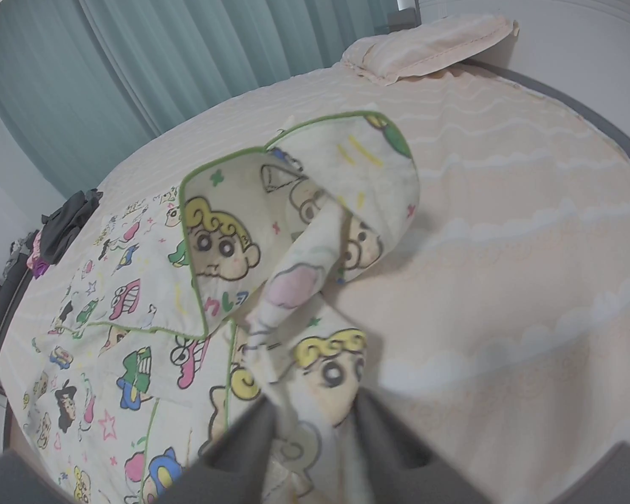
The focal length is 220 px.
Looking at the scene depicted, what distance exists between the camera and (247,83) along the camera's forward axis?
1172 mm

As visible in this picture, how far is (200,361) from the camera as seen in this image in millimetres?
114

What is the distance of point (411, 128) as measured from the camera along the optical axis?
9.74 inches

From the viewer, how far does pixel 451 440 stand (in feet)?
0.215

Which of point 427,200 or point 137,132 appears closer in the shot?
point 427,200

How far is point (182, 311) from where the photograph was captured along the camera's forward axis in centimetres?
14.2

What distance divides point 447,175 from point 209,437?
247 mm

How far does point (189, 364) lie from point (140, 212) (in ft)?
1.054

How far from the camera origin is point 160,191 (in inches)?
13.01

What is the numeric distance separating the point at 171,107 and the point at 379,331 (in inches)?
71.18

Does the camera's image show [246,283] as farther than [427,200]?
No

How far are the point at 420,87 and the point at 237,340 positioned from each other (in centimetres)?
53.5

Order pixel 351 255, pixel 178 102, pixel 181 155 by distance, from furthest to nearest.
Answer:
pixel 178 102 > pixel 181 155 > pixel 351 255

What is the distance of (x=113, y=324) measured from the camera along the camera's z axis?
15.5cm

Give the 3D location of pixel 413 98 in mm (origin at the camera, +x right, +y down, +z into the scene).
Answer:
(171, -272, 328)

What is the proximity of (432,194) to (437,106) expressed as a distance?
24.5cm

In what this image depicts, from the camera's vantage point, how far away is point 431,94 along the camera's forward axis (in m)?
0.332

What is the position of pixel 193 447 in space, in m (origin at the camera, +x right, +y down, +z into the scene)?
(-0.064, 0.100, 0.078)

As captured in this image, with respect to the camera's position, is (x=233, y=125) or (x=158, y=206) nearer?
(x=158, y=206)

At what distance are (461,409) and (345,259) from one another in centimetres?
9.4

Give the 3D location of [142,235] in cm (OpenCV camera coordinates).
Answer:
(-22.6, -2.7, 24.5)

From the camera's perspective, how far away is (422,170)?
0.605 ft

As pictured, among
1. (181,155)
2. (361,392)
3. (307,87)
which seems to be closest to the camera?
(361,392)
